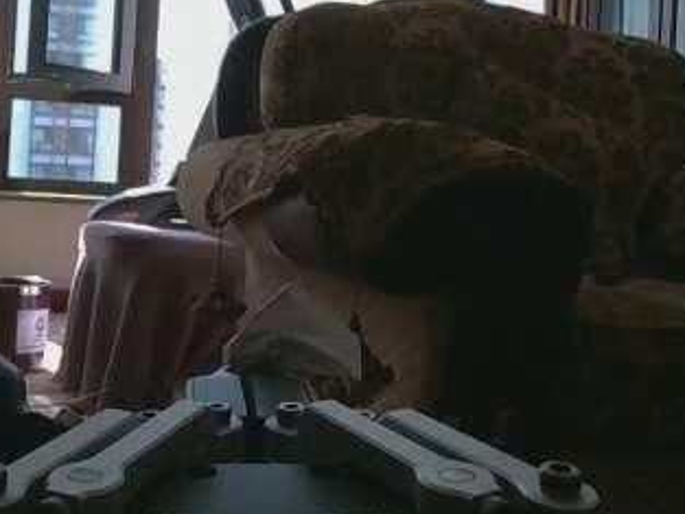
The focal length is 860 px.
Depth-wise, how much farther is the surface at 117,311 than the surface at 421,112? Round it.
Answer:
30 cm
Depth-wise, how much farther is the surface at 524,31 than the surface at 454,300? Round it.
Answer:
70 cm
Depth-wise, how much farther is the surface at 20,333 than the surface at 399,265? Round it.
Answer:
115 cm
